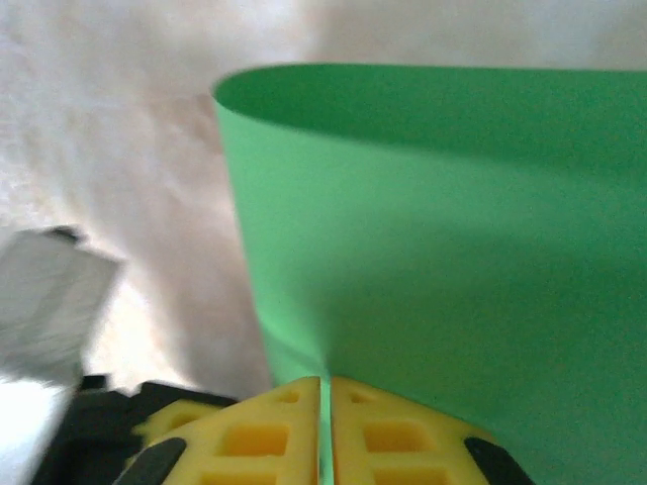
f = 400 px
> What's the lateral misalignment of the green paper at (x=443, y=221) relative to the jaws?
Should be 17 mm to the right.
